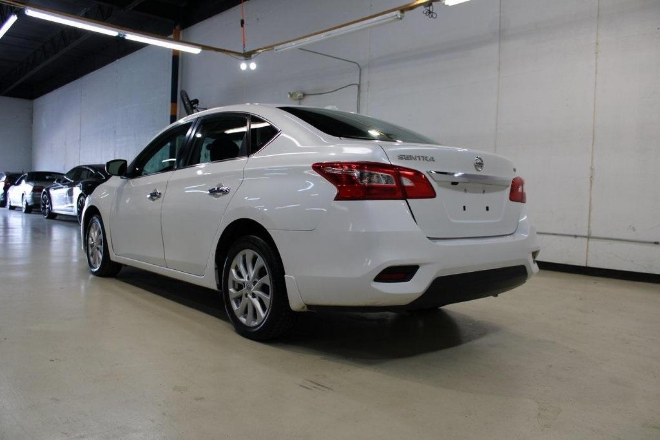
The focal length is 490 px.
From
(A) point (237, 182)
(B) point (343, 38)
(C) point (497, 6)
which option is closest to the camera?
(A) point (237, 182)

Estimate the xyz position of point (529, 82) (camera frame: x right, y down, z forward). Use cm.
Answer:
(244, -169, 598)

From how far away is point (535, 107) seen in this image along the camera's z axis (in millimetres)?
5938

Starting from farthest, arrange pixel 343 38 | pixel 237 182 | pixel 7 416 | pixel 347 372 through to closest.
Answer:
pixel 343 38
pixel 237 182
pixel 347 372
pixel 7 416

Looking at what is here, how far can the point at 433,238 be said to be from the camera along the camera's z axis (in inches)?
90.5

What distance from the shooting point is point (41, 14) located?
24.5 feet

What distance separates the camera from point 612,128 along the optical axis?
5.39 m

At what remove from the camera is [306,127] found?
2693 mm

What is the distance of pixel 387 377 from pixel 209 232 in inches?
54.5

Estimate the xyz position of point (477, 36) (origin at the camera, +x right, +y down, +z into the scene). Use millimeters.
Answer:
(1943, -2419, 6441)

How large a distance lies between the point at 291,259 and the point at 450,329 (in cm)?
130

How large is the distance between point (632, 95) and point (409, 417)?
496 cm

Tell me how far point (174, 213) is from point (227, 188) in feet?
2.11

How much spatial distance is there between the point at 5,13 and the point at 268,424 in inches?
566

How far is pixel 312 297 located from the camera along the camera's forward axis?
2387 millimetres

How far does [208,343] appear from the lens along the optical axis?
272 centimetres

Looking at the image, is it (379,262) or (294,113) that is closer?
(379,262)

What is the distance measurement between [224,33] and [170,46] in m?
2.62

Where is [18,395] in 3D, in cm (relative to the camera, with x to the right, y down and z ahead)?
(-127, 71, 198)

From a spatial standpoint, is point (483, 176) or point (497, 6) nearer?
point (483, 176)

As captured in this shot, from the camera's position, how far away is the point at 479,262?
95.4 inches

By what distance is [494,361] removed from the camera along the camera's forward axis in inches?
102

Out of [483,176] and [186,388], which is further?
[483,176]
